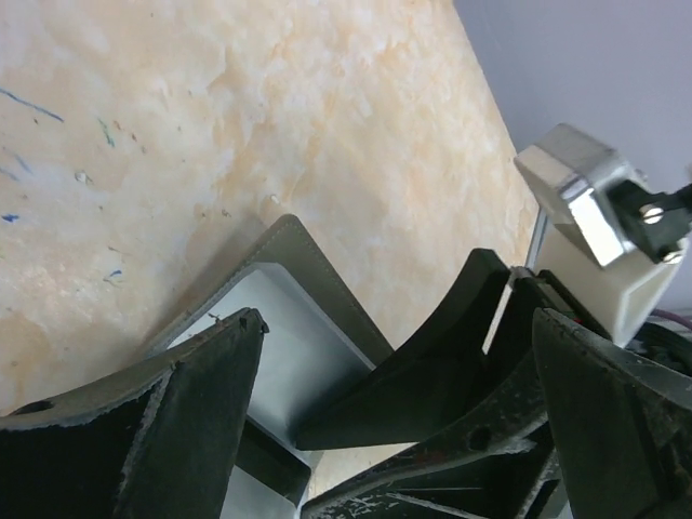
Between the spot at pixel (x=37, y=128) and the spot at pixel (x=634, y=173), which is at greater depth?
A. the spot at pixel (x=634, y=173)
B. the spot at pixel (x=37, y=128)
-> B
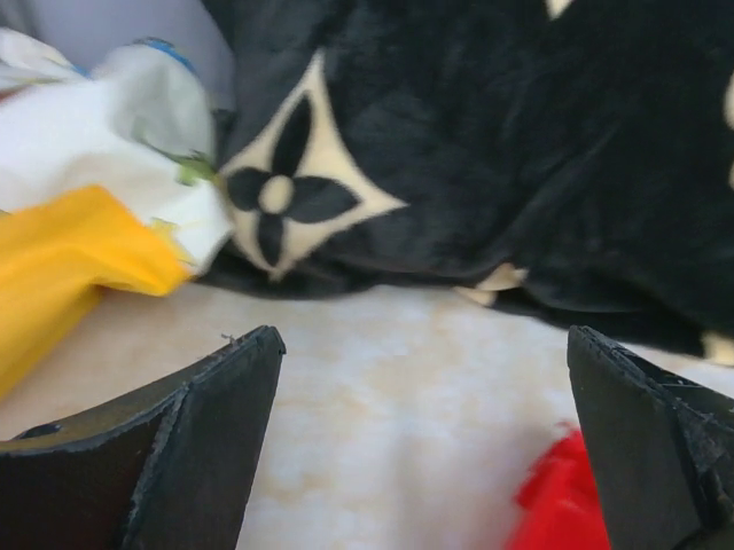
Between the spot at pixel (x=592, y=259) and the spot at pixel (x=642, y=473), which is at greater depth?
A. the spot at pixel (x=642, y=473)
B. the spot at pixel (x=592, y=259)
-> B
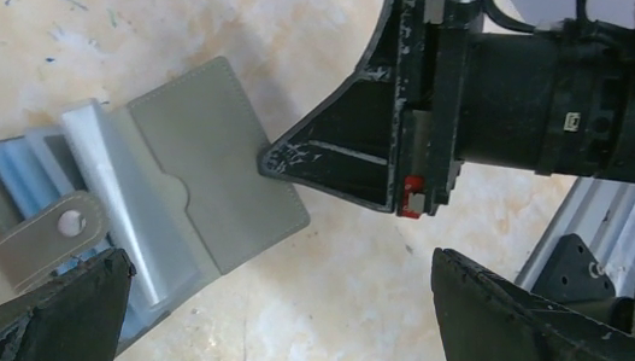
Between the spot at pixel (x=4, y=157) and the spot at pixel (x=599, y=263), which is at greater depth?
A. the spot at pixel (x=599, y=263)
B. the spot at pixel (x=4, y=157)
-> A
